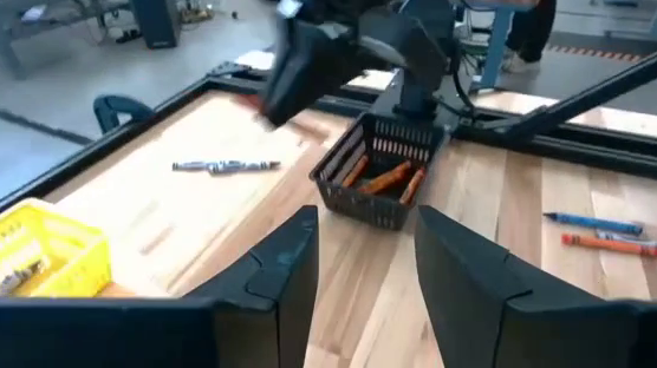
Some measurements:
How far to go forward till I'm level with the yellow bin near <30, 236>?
8.7 in
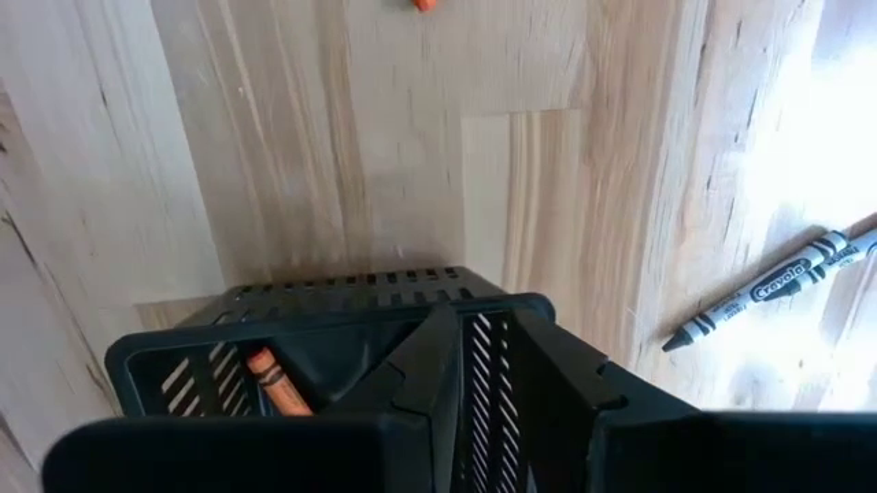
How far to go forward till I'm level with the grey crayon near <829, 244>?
3.4 in
